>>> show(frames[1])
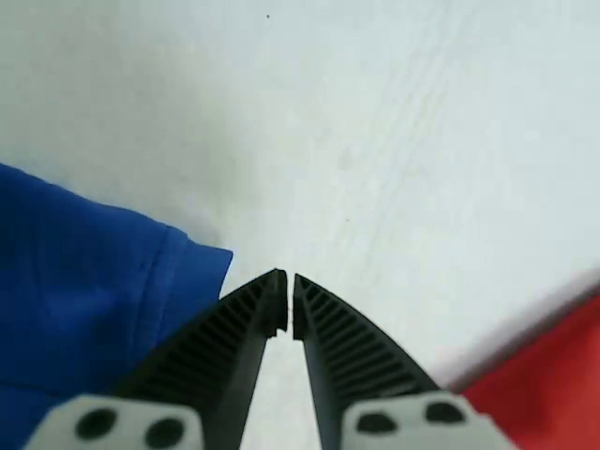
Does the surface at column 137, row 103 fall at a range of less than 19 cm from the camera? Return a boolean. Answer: true
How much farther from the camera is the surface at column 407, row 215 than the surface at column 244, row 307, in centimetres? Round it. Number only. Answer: 6
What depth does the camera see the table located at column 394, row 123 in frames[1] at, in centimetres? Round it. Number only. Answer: 17
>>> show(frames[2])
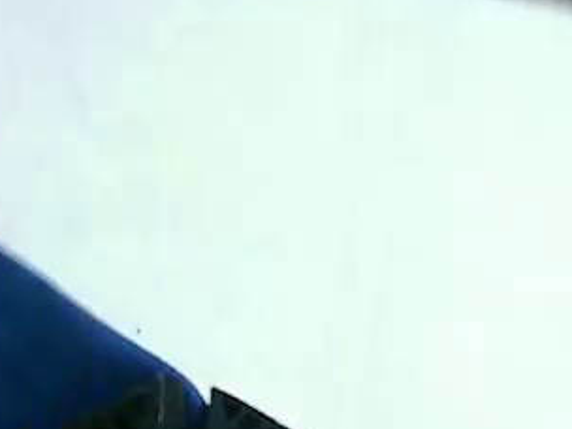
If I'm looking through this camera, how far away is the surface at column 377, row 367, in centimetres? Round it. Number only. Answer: 25
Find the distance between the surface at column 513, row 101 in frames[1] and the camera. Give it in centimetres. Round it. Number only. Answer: 17
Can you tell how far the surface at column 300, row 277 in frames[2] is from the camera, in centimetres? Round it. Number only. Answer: 26
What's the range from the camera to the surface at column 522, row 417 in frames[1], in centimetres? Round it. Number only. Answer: 16
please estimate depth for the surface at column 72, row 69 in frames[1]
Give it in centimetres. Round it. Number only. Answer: 14
